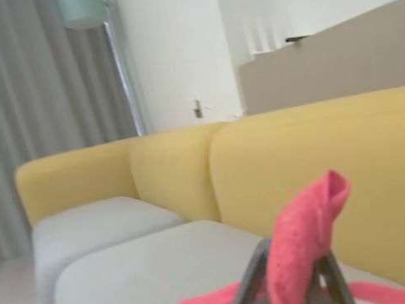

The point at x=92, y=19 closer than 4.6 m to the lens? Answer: Yes
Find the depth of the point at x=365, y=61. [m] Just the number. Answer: 1.13
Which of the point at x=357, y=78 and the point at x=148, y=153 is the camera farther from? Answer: point at x=148, y=153
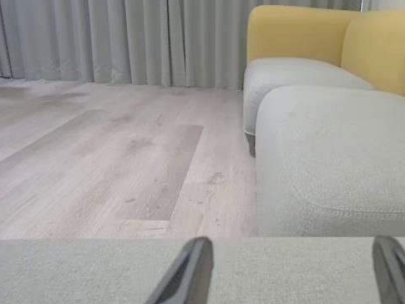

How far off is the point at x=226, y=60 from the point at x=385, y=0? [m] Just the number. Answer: 1.32
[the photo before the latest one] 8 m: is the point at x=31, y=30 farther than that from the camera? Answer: No
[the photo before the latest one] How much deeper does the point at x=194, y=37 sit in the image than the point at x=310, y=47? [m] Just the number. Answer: 0.74
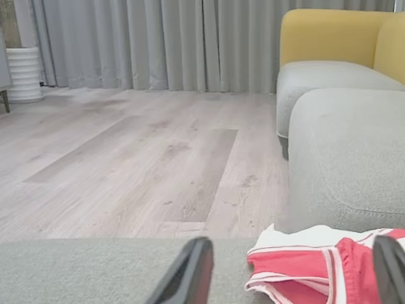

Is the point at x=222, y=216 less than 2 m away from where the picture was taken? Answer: Yes
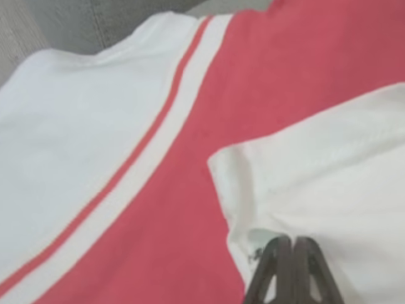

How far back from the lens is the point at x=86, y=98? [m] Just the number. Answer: 0.17
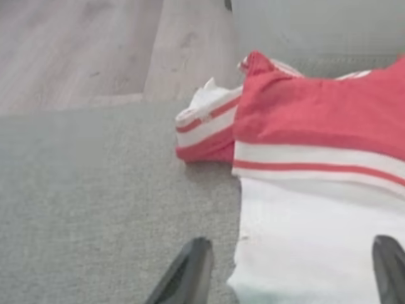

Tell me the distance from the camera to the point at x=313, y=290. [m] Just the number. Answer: 0.13
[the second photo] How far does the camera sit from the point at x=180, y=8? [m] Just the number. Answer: 3.47
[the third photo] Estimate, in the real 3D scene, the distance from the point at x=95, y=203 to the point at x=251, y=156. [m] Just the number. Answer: 0.72
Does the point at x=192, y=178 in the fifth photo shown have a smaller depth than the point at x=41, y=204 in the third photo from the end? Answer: Yes
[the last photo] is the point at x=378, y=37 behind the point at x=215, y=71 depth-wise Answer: No
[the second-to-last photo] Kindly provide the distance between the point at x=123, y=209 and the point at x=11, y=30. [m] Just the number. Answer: 0.69
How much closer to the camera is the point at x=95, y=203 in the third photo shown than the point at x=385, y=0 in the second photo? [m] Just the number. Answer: 1.31
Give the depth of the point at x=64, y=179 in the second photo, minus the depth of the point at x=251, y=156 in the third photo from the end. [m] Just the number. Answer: -0.28
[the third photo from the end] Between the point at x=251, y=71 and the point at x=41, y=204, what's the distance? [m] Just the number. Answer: 2.46
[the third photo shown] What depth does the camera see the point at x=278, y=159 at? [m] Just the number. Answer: 1.83
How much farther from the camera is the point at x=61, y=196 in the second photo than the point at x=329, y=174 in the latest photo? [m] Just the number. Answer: 1.24
